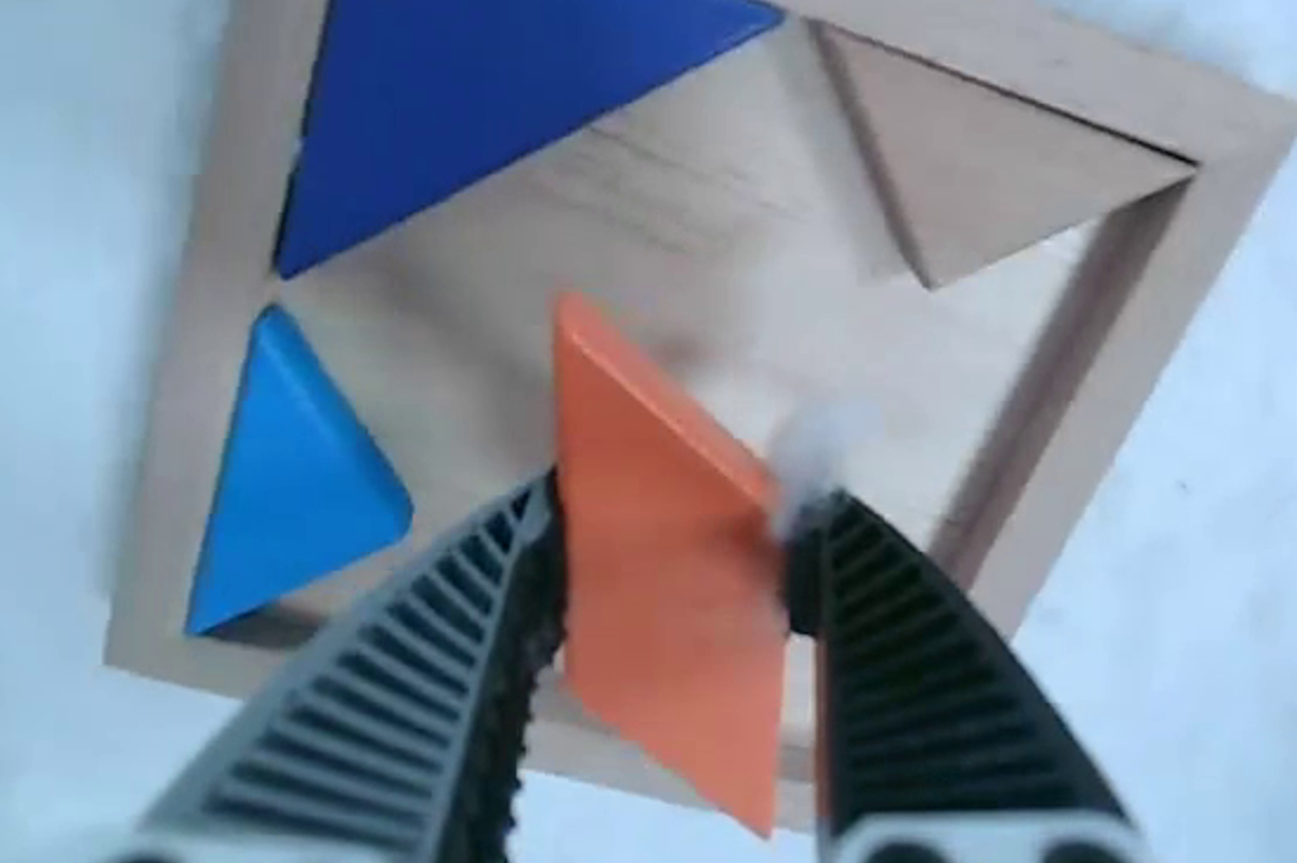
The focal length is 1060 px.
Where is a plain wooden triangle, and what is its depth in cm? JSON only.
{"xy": [965, 161], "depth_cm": 12.9}
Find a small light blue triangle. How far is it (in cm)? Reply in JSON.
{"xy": [293, 479], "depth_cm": 13.9}
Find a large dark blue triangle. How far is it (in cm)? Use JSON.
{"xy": [496, 29], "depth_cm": 12.0}
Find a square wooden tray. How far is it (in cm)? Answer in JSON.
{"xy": [1225, 211], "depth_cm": 13.3}
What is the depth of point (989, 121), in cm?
12.8
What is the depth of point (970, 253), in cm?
13.4
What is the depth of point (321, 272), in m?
0.135
